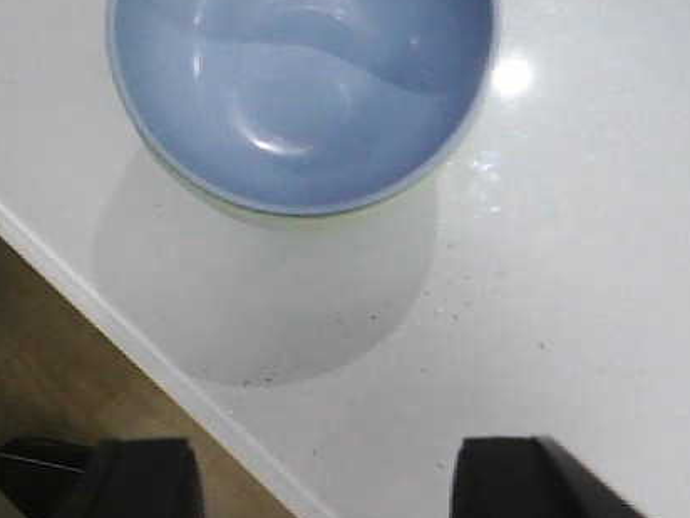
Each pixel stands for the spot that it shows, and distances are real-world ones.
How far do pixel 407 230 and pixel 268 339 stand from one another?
7.3 cm

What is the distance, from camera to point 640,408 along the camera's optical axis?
319mm

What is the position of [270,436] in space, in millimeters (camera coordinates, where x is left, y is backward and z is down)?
(29, -315, 68)

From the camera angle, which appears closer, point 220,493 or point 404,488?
point 404,488

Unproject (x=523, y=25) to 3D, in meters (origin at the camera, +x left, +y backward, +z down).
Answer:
(-0.079, -0.375, -0.103)

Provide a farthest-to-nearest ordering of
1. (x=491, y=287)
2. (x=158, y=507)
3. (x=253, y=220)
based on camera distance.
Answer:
(x=491, y=287) → (x=253, y=220) → (x=158, y=507)

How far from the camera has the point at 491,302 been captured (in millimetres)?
332

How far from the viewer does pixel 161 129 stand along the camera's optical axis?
0.967 ft

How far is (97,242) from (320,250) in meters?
0.093

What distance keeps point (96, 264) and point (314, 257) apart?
0.297 feet

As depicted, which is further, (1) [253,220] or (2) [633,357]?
(2) [633,357]

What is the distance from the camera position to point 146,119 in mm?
285

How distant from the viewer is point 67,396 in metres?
1.200

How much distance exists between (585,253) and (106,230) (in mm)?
197

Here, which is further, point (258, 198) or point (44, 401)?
point (44, 401)

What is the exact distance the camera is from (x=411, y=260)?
0.338 m

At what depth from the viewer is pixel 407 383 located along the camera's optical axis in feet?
1.055

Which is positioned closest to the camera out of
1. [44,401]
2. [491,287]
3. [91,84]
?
[491,287]

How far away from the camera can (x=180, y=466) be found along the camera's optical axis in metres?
0.102

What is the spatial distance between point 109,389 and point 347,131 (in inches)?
37.84

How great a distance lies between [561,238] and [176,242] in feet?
0.519

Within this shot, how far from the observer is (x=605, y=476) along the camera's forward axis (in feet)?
1.019

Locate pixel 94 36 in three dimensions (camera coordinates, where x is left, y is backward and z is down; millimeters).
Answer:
(113, -373, -101)
